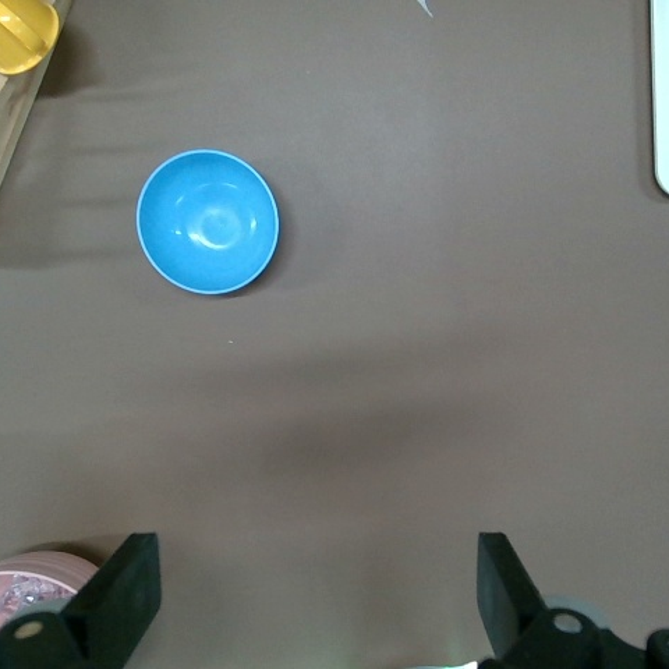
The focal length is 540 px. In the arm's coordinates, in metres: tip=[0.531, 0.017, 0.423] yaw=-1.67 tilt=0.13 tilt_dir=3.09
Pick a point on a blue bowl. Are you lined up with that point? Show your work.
Blue bowl: at (205, 209)
Where the gripper would land: (341, 311)
Gap right in the image ≈ -0.134 m
Gap up in the image ≈ 0.109 m
Image right, in the arm's axes = (cos(yaw), sin(yaw)) = (cos(-1.67), sin(-1.67)) = (-0.099, -0.995)
Image up, in the arm's axes = (-sin(yaw), cos(yaw)) = (0.995, -0.099)
Move = gap right × image right + gap up × image up = -0.134 × (-0.099, -0.995) + 0.109 × (0.995, -0.099) = (0.122, 0.123) m
New position = tip + move = (0.531, 0.017) + (0.122, 0.123) = (0.653, 0.140) m
Distance to move = √(0.122² + 0.123²) = 0.173 m
Lined up (within 0.02 m)? 0.173 ≥ 0.02, so no
